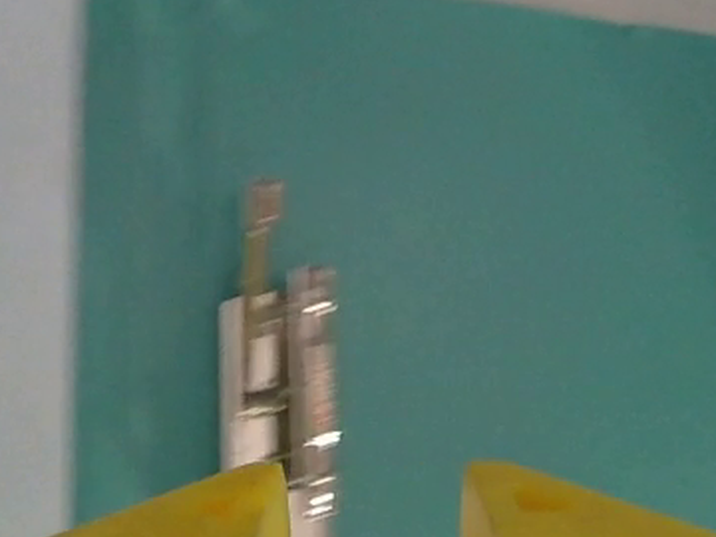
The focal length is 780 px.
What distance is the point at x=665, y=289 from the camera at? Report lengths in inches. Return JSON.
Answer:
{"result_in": 11.7}
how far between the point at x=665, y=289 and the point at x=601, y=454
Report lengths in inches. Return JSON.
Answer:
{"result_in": 2.6}
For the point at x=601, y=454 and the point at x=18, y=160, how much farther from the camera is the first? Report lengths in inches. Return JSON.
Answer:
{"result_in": 2.4}
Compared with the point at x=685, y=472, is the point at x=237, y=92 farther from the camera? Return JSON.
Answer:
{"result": false}
